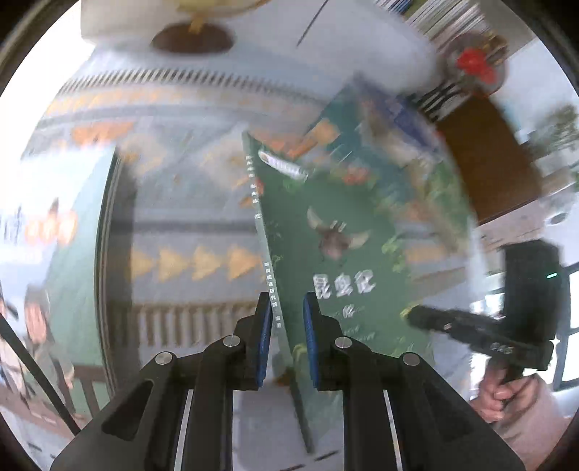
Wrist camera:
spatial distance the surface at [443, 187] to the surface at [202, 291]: 0.423 m
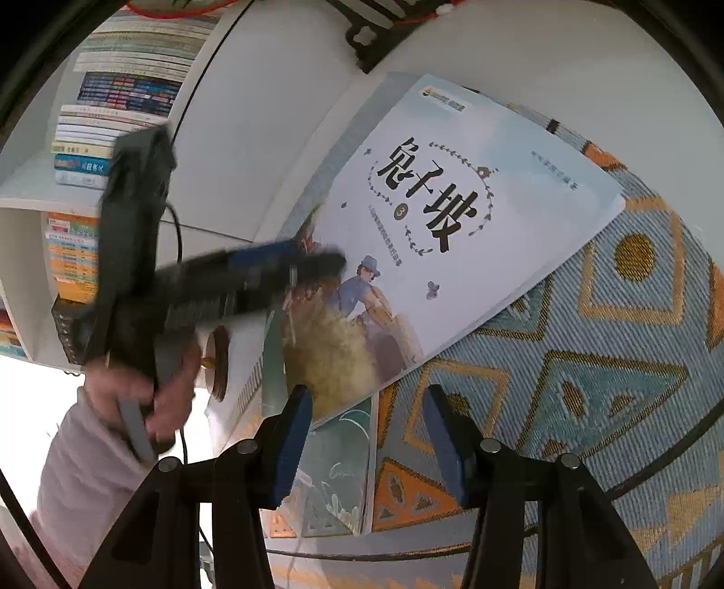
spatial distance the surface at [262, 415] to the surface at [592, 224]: 0.315 m
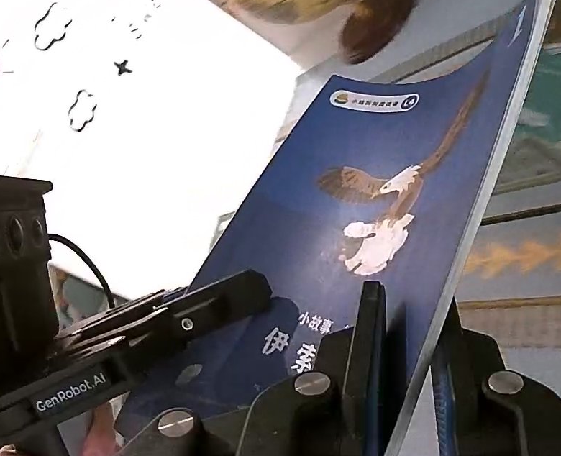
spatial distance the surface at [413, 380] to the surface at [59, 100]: 1.878 m
